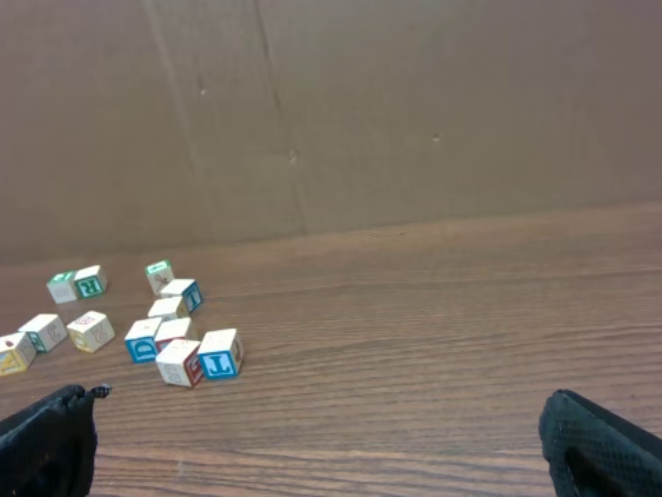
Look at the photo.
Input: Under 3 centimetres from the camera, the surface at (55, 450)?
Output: No
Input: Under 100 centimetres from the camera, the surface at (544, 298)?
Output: Yes
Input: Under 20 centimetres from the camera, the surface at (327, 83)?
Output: No
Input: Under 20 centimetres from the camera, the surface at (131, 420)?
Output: No
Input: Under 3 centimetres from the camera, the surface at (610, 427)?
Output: No
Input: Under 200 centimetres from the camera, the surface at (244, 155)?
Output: Yes
